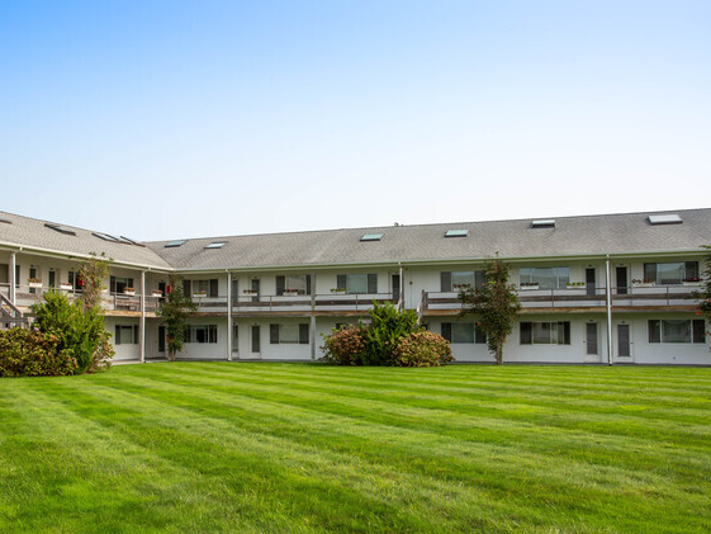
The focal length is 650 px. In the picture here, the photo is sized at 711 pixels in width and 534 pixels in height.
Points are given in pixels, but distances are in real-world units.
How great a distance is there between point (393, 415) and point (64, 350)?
1520 centimetres

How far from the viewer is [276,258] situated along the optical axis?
3420 cm

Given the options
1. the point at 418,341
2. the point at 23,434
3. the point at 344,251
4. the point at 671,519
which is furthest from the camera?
the point at 344,251

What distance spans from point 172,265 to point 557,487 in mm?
31775

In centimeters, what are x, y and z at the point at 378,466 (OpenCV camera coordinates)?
(26, 224, 733)

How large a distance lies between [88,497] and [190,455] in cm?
187

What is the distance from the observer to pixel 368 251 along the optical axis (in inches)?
1309

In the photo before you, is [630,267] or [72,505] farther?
[630,267]

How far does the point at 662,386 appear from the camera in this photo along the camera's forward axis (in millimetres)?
16691

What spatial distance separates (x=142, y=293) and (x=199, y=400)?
63.8ft

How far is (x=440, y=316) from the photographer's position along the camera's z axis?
31086 mm

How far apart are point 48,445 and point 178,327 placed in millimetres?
25585

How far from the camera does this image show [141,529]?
530 centimetres

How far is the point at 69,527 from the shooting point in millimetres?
5343

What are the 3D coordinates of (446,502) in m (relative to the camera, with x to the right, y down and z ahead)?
(0.83, 2.14, 5.91)

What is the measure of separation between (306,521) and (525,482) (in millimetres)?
2407

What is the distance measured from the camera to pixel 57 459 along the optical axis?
25.4 ft

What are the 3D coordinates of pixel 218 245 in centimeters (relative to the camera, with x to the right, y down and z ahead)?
(-812, -128, 3827)

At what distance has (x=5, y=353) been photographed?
21.0 meters

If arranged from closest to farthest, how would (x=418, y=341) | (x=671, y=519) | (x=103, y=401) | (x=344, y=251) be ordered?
1. (x=671, y=519)
2. (x=103, y=401)
3. (x=418, y=341)
4. (x=344, y=251)

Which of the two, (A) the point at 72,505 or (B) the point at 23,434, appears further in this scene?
(B) the point at 23,434

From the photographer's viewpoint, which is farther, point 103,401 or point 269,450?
point 103,401

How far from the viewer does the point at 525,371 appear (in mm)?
22982
